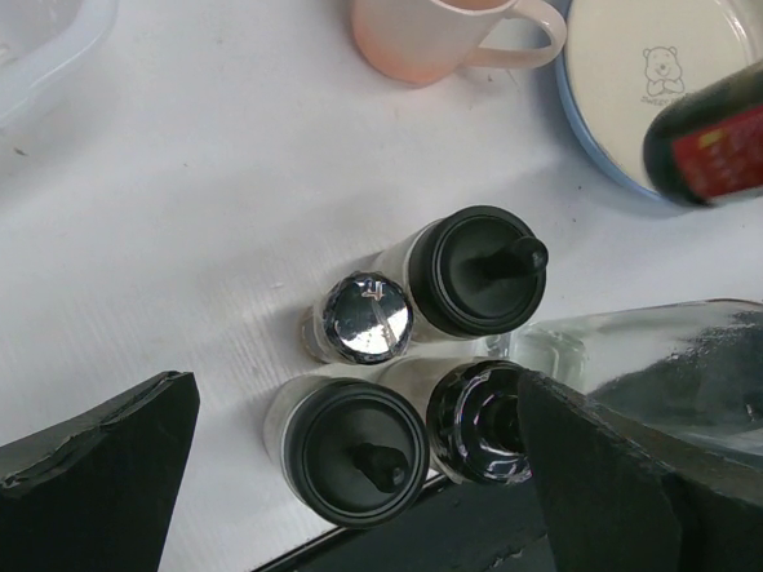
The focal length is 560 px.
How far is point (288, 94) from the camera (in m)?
0.355
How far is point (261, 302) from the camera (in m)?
0.341
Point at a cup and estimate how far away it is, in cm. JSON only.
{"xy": [418, 38], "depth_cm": 32.1}
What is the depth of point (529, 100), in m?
0.402
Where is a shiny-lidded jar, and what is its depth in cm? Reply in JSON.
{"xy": [460, 393], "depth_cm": 25.0}
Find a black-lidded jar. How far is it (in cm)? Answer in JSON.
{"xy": [346, 439], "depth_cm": 23.4}
